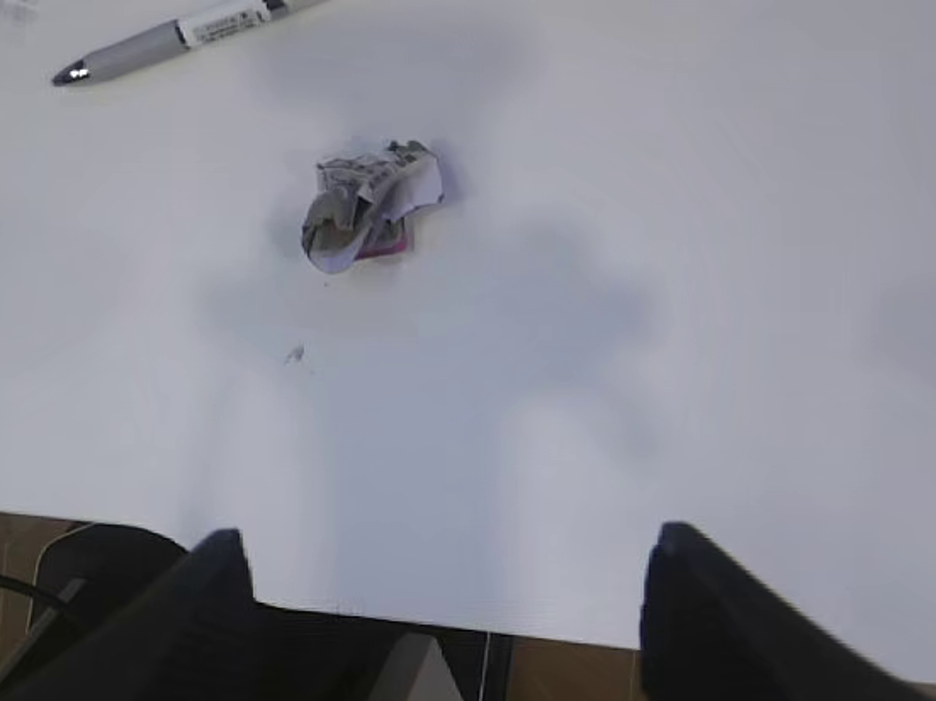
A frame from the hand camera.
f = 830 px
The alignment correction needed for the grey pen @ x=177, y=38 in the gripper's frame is 9.6 cm to the left and 5.8 cm up.
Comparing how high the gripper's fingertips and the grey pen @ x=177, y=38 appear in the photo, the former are lower.
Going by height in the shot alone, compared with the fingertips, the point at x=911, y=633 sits lower.
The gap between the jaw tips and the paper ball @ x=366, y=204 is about 19.4 cm.
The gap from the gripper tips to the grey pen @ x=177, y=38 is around 27.3 cm.
